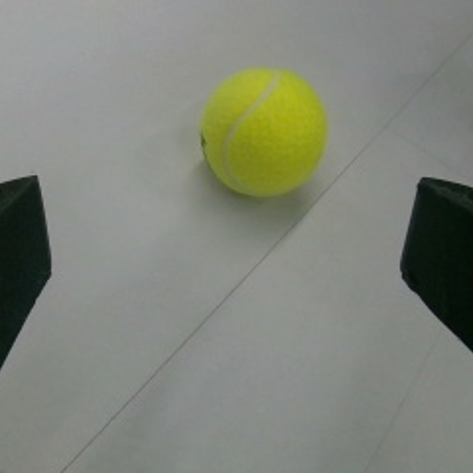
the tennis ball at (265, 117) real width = 6.2 cm
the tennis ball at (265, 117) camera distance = 19.9 cm
